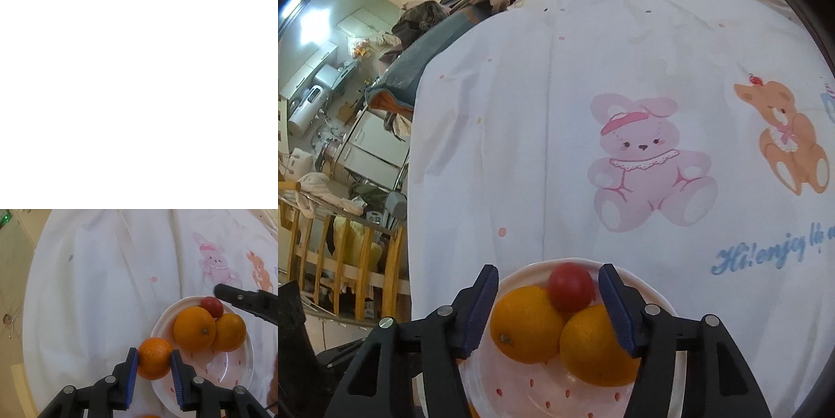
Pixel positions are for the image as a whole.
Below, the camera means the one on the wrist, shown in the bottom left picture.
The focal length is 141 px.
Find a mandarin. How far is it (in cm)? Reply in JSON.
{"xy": [155, 362], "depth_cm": 11.8}
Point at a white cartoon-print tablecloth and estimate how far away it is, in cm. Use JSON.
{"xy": [119, 274], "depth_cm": 20.4}
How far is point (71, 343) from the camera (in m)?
0.15
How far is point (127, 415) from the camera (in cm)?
15.2
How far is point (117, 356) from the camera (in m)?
0.17
